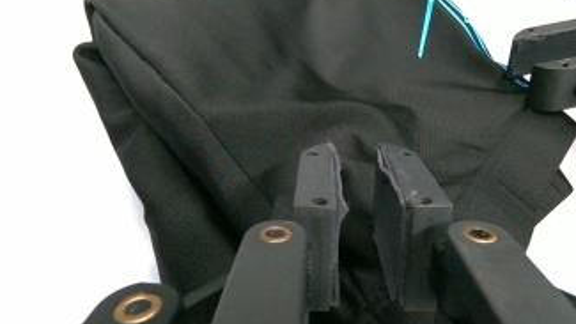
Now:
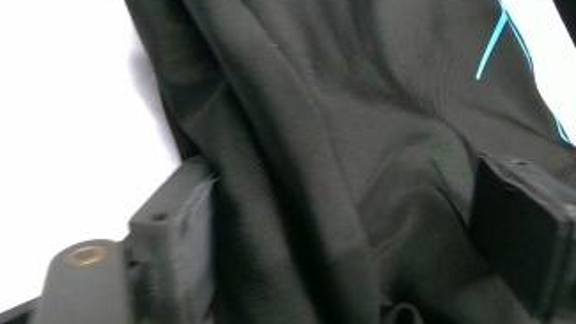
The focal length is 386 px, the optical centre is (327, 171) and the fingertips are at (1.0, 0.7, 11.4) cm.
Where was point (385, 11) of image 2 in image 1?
[317, 25]
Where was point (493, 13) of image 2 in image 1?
out of view
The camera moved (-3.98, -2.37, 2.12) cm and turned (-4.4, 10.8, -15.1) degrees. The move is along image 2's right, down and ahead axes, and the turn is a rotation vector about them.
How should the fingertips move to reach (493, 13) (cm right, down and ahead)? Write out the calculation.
Match in image 1: out of view, so can't triangulate
Depth by eye ≈ 20.6 cm
Right of the camera ≈ 8.9 cm
Down from the camera ≈ -8.6 cm
Offset = (right, down, depth) - fingertips = (8.9, -8.6, 20.6) - (1.0, 0.7, 11.4) = (7.9, -9.3, 9.2) cm
If I closed now, would that point be between the fingertips? no
